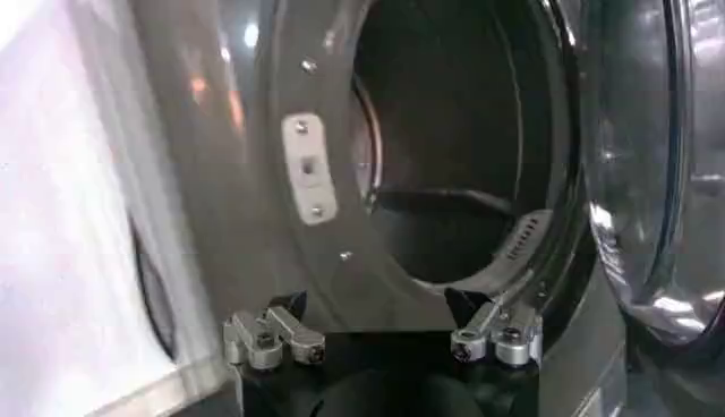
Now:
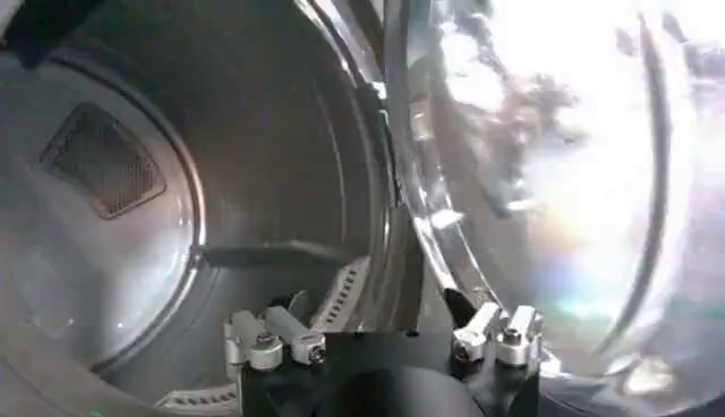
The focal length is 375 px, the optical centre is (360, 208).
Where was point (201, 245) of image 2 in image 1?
[376, 187]
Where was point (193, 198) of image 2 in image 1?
[372, 146]
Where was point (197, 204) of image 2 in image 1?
[375, 151]
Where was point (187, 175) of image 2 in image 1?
[370, 126]
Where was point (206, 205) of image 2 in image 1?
[384, 153]
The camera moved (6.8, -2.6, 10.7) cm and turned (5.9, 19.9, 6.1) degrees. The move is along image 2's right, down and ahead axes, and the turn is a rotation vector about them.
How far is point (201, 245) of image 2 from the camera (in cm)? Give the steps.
Match in image 1: (376, 187)
Lens distortion: small
Corrected for the turn = (376, 187) rotated by (-5.9, -19.9, -6.1) degrees = (242, 231)
Disparity in x = 242 − 201 = 41 px
Pixels from centre = 242 − 360 = -118 px
Depth = (focal length × move right − pixels from centre × move ahead) ÷ disparity = (375 × 6.8 − (-118) × 10.7) ÷ 41 = (2550 − (-1262.6)) ÷ 41 = 3812.6 ÷ 41 = 93.0 cm
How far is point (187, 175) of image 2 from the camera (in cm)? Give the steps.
Match in image 1: (370, 126)
Lens distortion: small
Corrected for the turn = (370, 126) rotated by (-5.9, -19.9, -6.1) degrees = (229, 169)
Disparity in x = 229 − 187 = 42 px
Pixels from centre = 229 − 360 = -131 px
Depth = (focal length × move right − pixels from centre × move ahead) ÷ disparity = (375 × 6.8 − (-131) × 10.7) ÷ 42 = (2550 − (-1401.7)) ÷ 42 = 3951.7 ÷ 42 = 94.1 cm
